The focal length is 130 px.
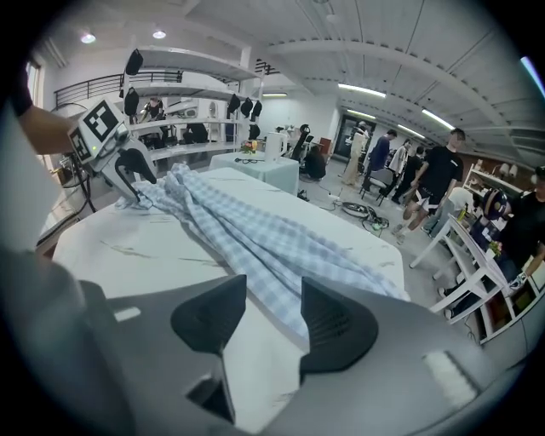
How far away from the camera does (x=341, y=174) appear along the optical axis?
12.498 feet

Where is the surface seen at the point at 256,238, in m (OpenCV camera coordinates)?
(-0.029, 0.037, 0.194)

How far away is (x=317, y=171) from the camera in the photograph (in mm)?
2908

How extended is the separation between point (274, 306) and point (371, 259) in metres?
0.22

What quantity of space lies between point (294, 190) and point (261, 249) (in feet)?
4.15

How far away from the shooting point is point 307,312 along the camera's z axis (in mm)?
80

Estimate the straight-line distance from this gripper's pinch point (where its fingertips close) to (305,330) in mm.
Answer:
98

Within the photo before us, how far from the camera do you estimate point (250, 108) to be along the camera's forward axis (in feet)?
5.56

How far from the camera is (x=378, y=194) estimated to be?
9.466 ft

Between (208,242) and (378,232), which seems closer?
(208,242)

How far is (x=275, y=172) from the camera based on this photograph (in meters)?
0.97

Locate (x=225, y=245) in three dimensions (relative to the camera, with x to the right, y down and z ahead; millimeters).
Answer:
(-77, 49, 186)

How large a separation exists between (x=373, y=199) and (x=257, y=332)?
3.42 meters

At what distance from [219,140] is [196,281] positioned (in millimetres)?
5098

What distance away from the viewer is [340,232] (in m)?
0.28

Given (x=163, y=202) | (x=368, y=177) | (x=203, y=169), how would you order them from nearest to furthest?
(x=163, y=202) → (x=203, y=169) → (x=368, y=177)

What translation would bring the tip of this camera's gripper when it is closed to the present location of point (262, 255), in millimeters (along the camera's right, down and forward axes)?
(-11, 7, 74)

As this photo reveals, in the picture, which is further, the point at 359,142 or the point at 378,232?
the point at 359,142

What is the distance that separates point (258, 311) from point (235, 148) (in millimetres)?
2313

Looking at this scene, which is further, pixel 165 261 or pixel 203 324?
pixel 165 261

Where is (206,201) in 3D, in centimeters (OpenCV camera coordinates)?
(-13.6, -2.5, 23.5)

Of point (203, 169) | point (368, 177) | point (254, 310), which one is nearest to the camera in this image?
point (254, 310)

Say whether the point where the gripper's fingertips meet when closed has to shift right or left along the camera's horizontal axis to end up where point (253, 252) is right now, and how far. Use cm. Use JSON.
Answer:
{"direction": "left", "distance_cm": 2.6}

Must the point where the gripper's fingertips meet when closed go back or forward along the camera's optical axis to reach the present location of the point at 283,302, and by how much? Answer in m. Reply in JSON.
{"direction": "forward", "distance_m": 0.040}

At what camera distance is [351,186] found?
2980mm

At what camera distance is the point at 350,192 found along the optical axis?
264.5 centimetres

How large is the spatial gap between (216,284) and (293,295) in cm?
12.6
